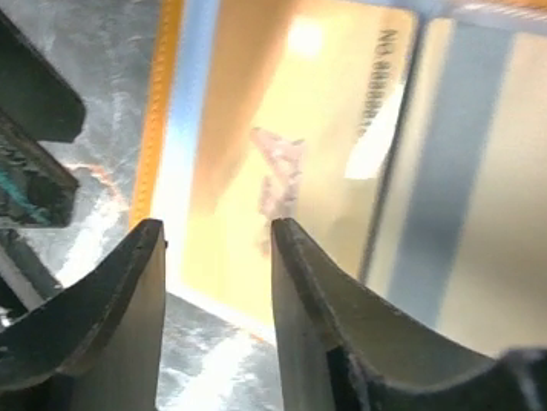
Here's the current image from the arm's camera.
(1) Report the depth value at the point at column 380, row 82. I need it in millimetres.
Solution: 152 mm
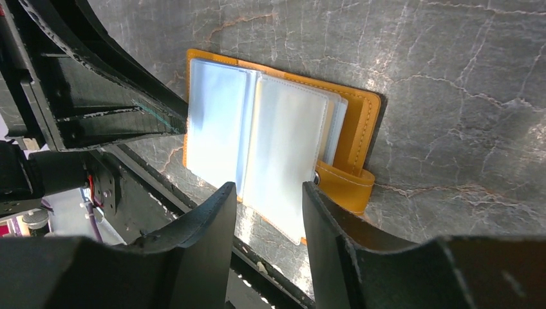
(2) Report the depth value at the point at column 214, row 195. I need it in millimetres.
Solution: 120 mm
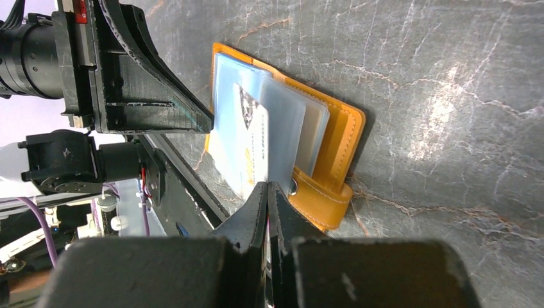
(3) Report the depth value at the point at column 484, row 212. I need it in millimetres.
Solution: 102 mm
